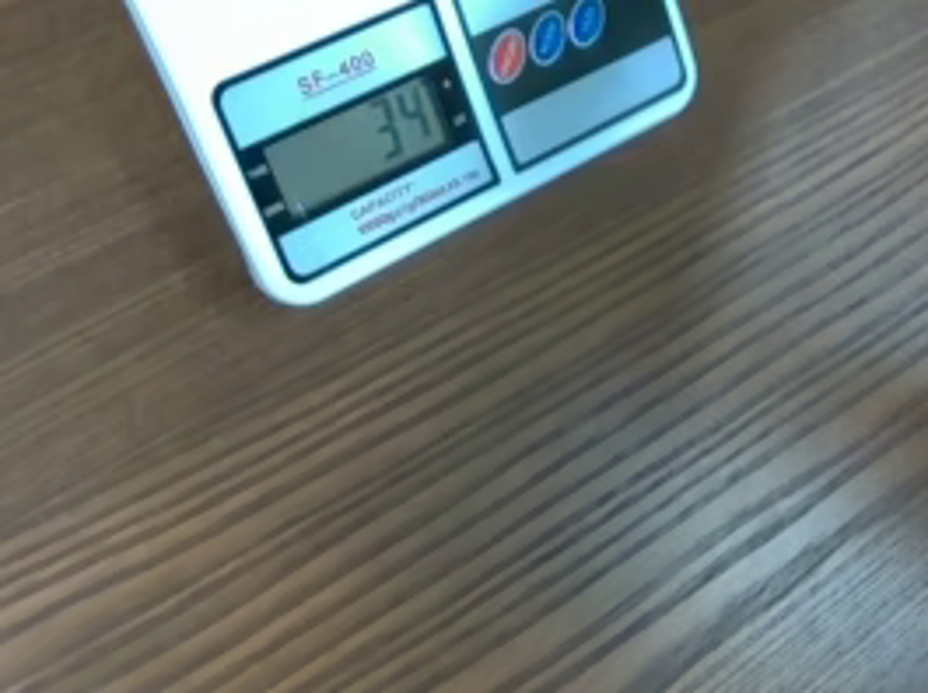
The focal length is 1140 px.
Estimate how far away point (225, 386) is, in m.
0.30
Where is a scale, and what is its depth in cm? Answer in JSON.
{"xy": [404, 68], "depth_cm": 30.3}
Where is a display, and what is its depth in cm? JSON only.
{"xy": [383, 134], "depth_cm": 30.2}
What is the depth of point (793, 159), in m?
0.38
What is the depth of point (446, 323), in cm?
32.9
